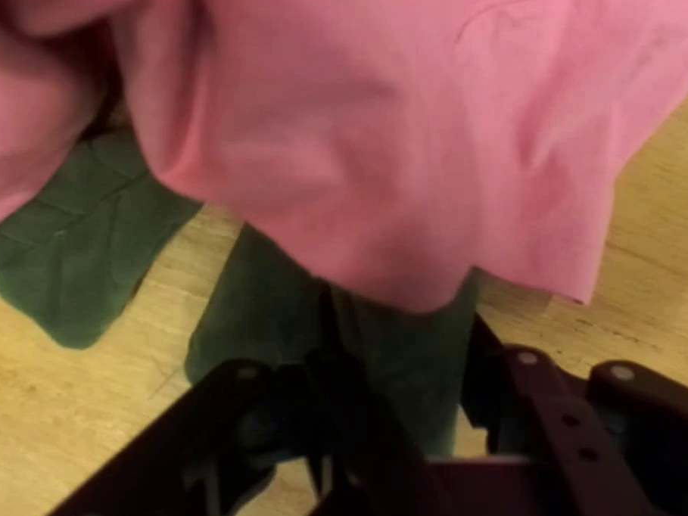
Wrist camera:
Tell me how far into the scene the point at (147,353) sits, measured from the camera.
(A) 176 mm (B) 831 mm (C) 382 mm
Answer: A
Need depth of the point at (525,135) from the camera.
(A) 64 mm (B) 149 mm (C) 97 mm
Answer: B
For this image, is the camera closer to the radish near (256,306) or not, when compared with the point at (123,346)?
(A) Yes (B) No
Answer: A
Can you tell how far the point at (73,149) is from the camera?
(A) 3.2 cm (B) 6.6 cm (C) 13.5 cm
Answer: C
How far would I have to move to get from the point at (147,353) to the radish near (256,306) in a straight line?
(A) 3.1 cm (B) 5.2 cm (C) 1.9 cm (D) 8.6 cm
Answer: B
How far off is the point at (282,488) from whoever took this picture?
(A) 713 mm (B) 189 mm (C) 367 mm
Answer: B
